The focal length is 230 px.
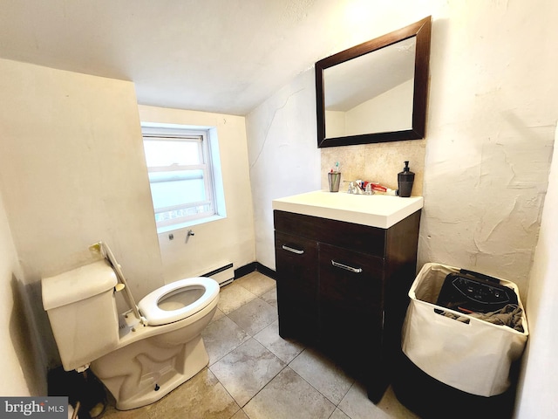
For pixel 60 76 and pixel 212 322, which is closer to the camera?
pixel 60 76

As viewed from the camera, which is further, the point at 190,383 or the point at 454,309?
the point at 190,383

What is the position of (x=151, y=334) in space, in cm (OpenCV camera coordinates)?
(-60, 58, 110)

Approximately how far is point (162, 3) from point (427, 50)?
46.2 inches

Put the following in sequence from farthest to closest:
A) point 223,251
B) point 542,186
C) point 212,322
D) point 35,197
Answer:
point 223,251, point 212,322, point 35,197, point 542,186

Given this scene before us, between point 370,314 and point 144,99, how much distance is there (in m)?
1.82

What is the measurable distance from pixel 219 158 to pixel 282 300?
127 centimetres

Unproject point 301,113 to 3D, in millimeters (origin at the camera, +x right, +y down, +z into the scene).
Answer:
(160, -692, 1688)

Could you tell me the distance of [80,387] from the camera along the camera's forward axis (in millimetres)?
1174

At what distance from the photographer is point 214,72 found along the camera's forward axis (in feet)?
4.63

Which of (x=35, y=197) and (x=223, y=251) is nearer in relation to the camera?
(x=35, y=197)

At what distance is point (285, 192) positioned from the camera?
76.9 inches

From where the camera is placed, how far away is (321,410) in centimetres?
109

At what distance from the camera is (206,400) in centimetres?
116

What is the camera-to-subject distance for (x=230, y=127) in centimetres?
204

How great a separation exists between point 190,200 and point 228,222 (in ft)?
1.28

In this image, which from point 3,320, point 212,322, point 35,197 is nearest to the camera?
point 3,320

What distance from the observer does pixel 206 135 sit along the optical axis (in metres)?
2.09

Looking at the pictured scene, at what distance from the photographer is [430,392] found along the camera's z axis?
971 millimetres

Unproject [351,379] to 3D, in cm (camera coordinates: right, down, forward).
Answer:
(38, 89, 124)

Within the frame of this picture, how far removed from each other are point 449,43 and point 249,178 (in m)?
1.65

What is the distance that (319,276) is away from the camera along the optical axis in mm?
1198

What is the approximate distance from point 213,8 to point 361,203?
1114 millimetres
